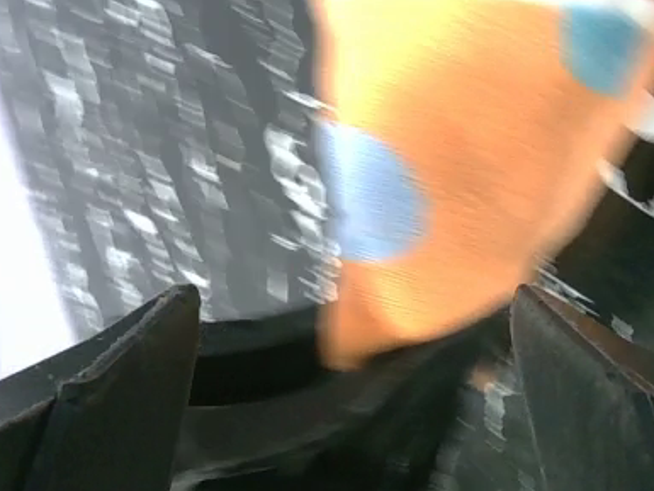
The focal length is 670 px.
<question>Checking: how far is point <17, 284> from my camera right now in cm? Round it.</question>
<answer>Estimated at 78 centimeters.</answer>
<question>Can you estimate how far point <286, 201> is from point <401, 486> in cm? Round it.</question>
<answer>About 16 centimeters apart.</answer>
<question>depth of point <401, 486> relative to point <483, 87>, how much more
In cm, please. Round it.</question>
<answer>It's 5 centimeters deeper.</answer>
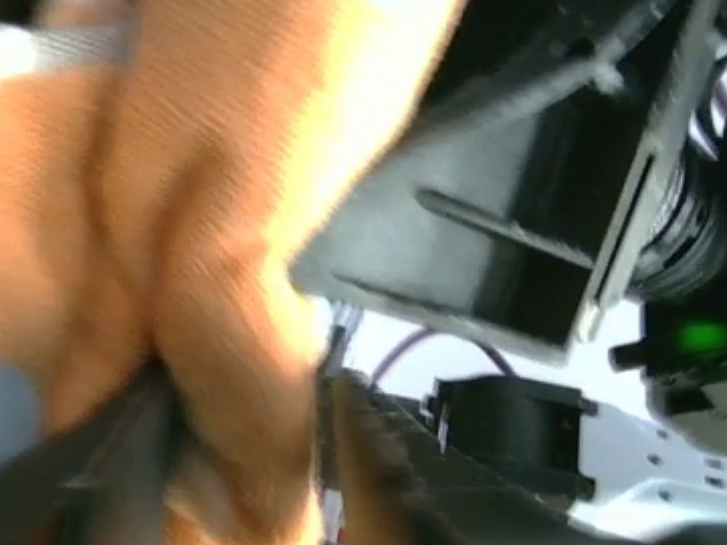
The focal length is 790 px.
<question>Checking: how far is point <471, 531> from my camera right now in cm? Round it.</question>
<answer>Estimated at 8 centimeters.</answer>
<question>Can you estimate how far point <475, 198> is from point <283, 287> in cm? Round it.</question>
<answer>About 5 centimeters apart.</answer>
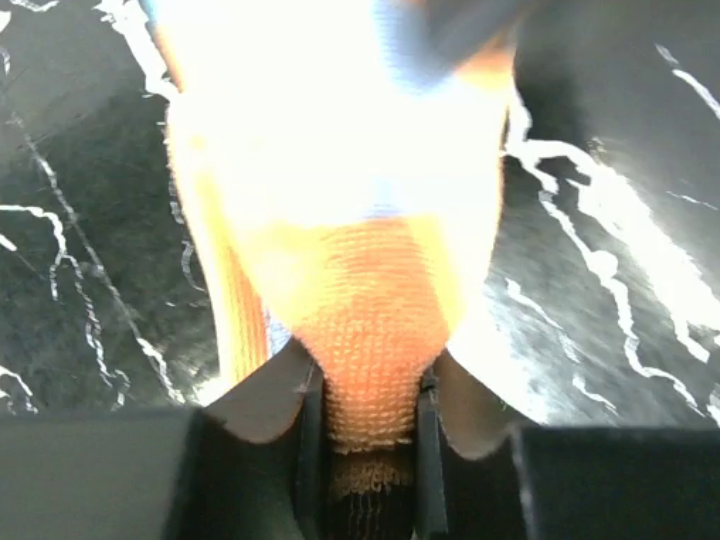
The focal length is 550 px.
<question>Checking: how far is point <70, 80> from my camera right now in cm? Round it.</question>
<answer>Estimated at 16 centimeters.</answer>
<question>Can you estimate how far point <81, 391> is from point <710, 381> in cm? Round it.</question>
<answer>About 18 centimeters apart.</answer>
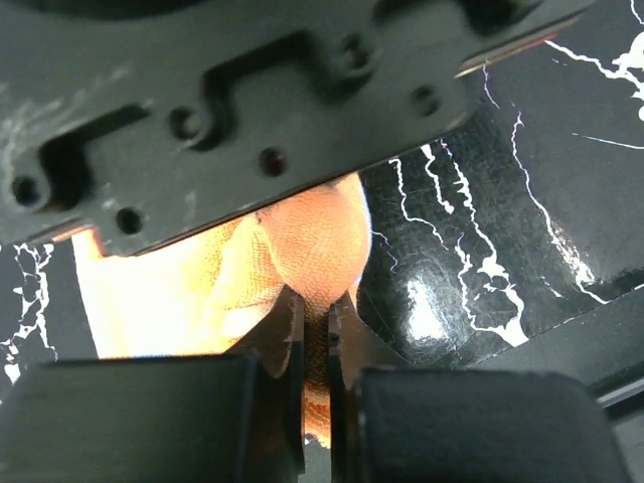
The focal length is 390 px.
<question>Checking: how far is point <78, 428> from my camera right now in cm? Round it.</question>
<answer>Estimated at 3 centimeters.</answer>
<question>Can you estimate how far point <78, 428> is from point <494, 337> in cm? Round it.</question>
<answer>About 17 centimeters apart.</answer>
